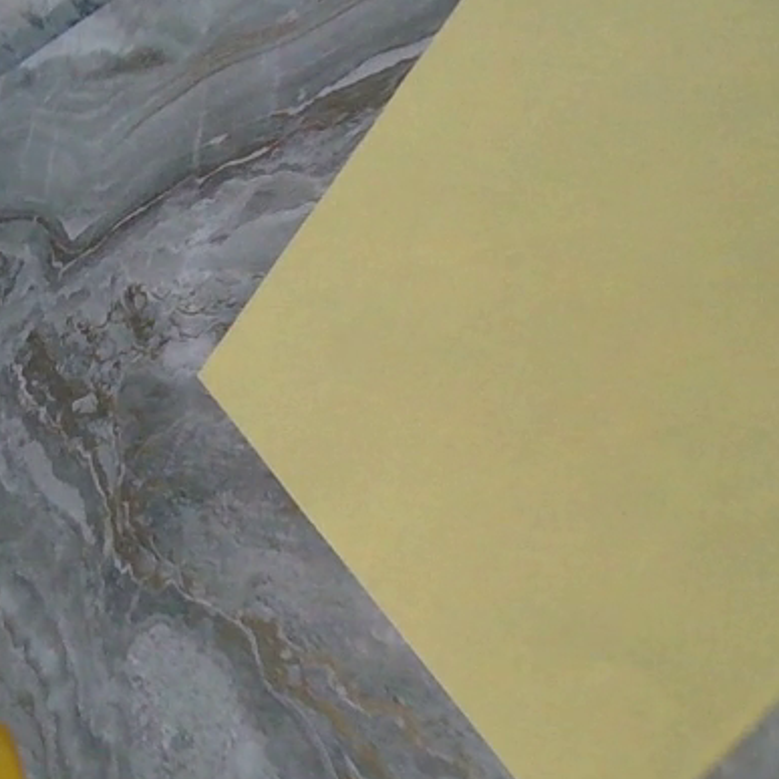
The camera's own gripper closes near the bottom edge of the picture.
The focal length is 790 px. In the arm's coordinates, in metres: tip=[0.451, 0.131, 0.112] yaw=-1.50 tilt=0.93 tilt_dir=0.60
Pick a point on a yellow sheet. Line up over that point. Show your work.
Yellow sheet: pixel (645, 343)
Going straight down, the gripper lands at: (652, 740)
Gap right in the image ≈ 0.010 m
Gap up in the image ≈ 0.089 m
Image right, in the arm's axes = (cos(yaw), sin(yaw)) = (cos(-1.50), sin(-1.50)) = (0.071, -0.997)
Image up, in the arm's axes = (-sin(yaw), cos(yaw)) = (0.997, 0.071)
Move = gap right * image right + gap up * image up = 0.010 * (0.071, -0.997) + 0.089 * (0.997, 0.071) = (0.089, -0.004) m
Target = tip + move = (0.451, 0.131) + (0.089, -0.004) = (0.540, 0.127) m
Length of the move = sqrt(0.089^2 + (-0.004)^2) = 0.089 m
Lined up before moving (within 0.02 m)? 0.089 >= 0.02, so no
